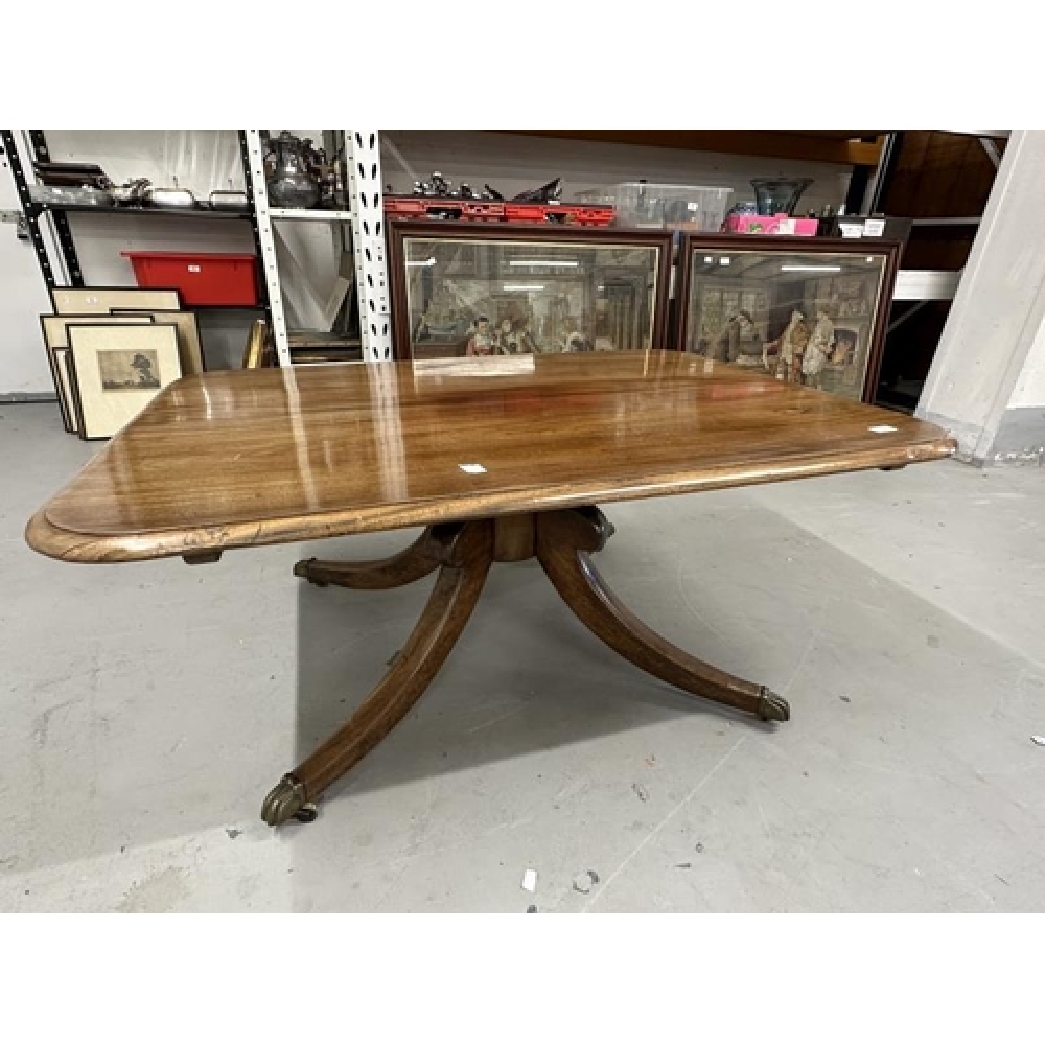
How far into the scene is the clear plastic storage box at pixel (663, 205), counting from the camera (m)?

It's 2.668 metres away.

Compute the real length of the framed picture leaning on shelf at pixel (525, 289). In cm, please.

Best guess, 95.7 centimetres.

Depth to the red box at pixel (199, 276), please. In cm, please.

Close to 264.7 centimetres.

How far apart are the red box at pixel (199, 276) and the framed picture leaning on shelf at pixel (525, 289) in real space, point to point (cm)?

They're about 115.0 centimetres apart.

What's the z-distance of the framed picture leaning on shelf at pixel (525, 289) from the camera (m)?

About 2.637 metres.

